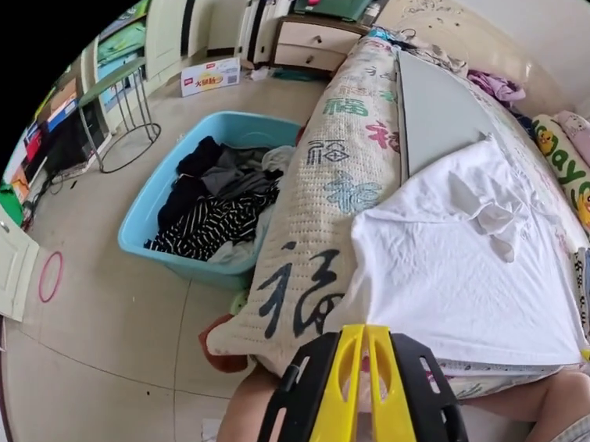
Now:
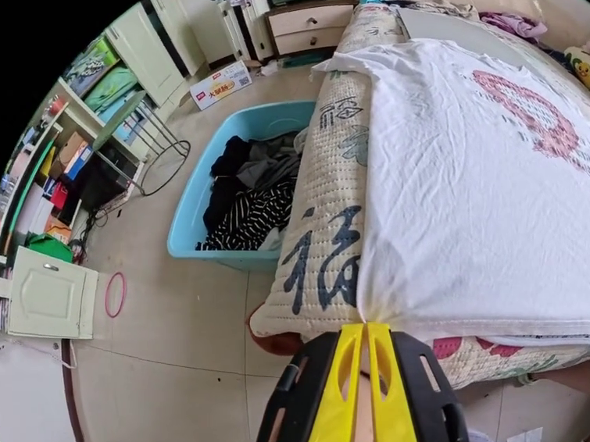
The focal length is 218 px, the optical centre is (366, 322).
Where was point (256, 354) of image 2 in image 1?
[190, 370]
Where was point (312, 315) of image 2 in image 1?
[284, 341]
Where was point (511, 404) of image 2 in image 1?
hidden
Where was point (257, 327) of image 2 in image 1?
[217, 345]
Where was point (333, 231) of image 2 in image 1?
[313, 269]
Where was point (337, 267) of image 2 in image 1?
[314, 301]
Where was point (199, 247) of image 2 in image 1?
[148, 245]
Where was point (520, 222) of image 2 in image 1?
[460, 279]
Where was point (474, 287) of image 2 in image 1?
[421, 329]
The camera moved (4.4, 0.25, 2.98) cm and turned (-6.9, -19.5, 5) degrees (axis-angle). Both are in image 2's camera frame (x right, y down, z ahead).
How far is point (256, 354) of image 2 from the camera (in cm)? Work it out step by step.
In image 1: (190, 370)
Lens distortion: too large to triangulate
Depth by eye ≈ 68.6 cm
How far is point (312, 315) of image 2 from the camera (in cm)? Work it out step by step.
In image 1: (284, 341)
Lens distortion: small
With the camera's turn undone = (284, 341) rotated by (6.9, 19.5, -5) degrees = (363, 318)
Parallax in x = 363 - 312 = 51 px
Pixels from centre = 363 - 366 = -3 px
Depth = (focal length × move right - pixels from centre × move ahead) / parallax = (218 × 4.4 - (-3) × 2.98) / 51 = (959.2 - (-8.94)) / 51 = 968.14 / 51 = 19.0 cm
